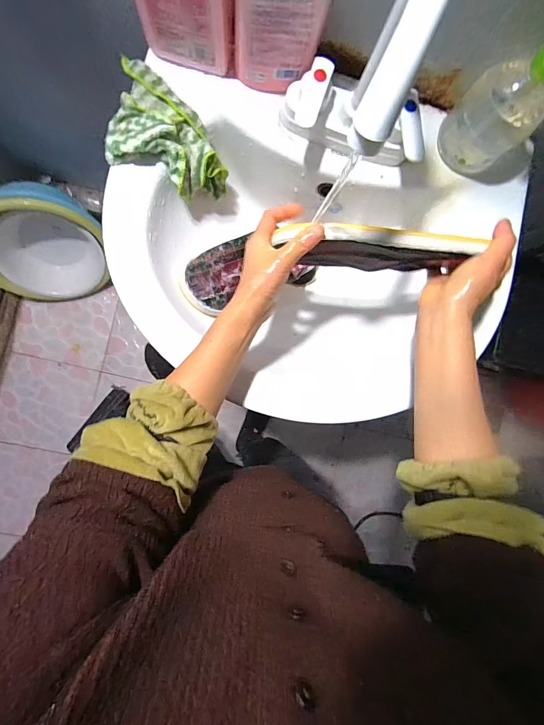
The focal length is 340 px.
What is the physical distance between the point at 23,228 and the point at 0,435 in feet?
2.245

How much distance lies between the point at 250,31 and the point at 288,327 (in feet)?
1.148

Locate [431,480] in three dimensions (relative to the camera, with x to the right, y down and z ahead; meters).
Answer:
(0.135, 0.100, 0.290)

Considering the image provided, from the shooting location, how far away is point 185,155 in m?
0.404

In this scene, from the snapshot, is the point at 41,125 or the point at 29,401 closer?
the point at 41,125

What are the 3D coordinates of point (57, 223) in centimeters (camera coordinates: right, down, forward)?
(-62.9, -40.9, 98.4)

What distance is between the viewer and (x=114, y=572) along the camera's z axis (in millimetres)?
209

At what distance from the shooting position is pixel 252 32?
345 millimetres

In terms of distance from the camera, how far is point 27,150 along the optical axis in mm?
913

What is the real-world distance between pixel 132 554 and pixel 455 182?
544 mm

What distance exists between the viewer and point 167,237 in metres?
0.445

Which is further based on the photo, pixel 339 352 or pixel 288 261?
pixel 339 352

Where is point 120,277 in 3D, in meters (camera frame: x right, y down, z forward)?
(-0.178, -0.100, 0.396)

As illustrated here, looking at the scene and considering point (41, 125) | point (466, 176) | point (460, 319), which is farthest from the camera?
point (41, 125)

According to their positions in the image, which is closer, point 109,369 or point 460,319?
point 460,319

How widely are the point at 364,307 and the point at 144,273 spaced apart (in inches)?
13.48

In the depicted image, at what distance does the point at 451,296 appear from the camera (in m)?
0.327

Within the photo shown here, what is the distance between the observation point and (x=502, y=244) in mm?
321

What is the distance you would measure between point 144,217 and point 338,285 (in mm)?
321

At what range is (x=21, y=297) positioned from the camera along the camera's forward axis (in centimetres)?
112.5

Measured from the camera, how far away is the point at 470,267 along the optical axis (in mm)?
327

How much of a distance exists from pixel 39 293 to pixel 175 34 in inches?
38.40

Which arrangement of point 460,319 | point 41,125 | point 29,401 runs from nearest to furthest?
point 460,319, point 41,125, point 29,401
